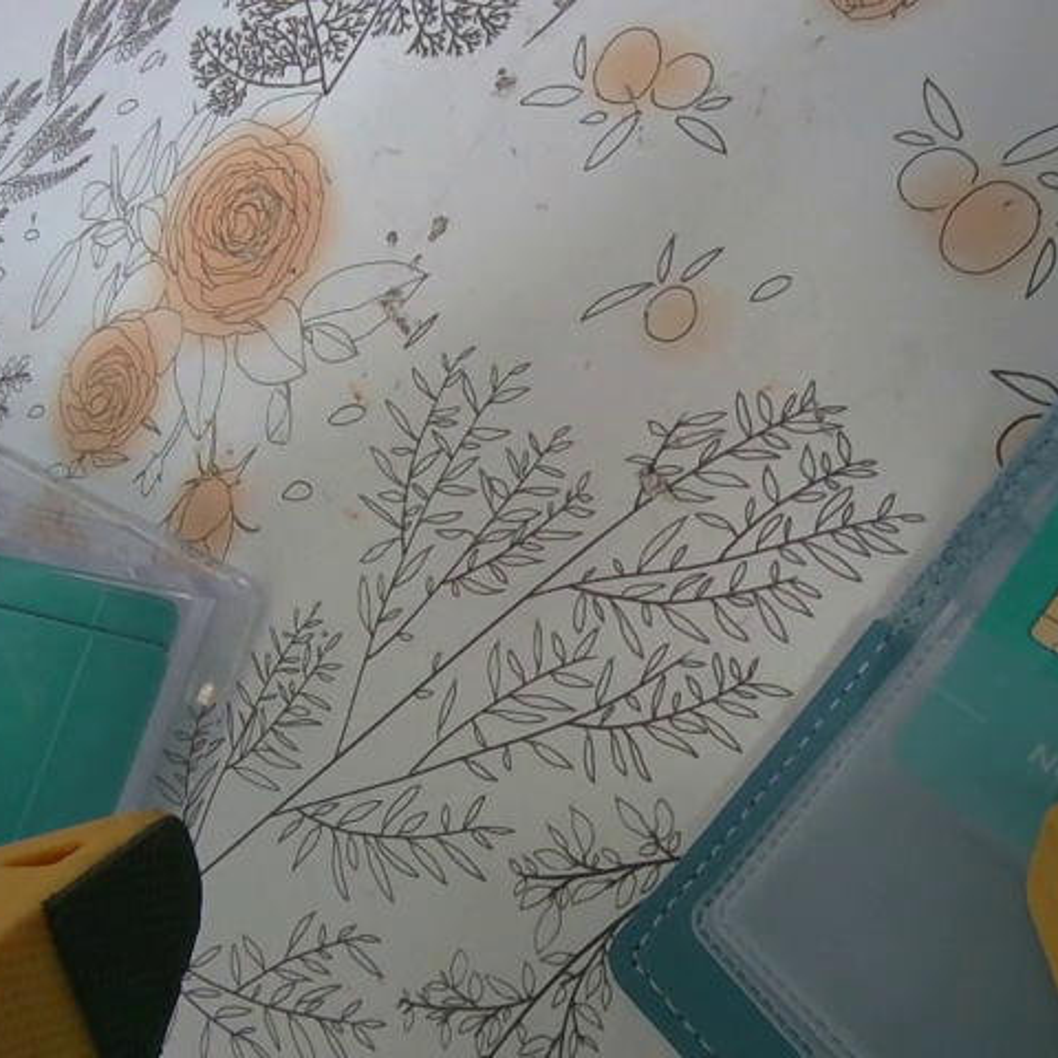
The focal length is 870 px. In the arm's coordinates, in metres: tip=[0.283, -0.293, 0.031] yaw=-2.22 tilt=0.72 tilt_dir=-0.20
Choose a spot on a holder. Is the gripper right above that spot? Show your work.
Holder: at (869, 924)
Where the gripper would land: (678, 821)
Error right in the image ≈ 0.024 m
Error up in the image ≈ -0.010 m
Image right, in the arm's axes = (cos(yaw), sin(yaw)) = (cos(-2.22), sin(-2.22)) = (-0.605, -0.797)
Image up, in the arm's axes = (-sin(yaw), cos(yaw)) = (0.797, -0.605)
Move = error right × image right + error up × image up = 0.024 × (-0.605, -0.797) + (-0.010) × (0.797, -0.605) = (-0.022, -0.013) m
Goal = tip + move = (0.283, -0.293) + (-0.022, -0.013) = (0.261, -0.306) m
Distance to move = √((-0.022)² + (-0.013)²) = 0.026 m
Lined up (within 0.02 m)? 0.026 ≥ 0.02, so no
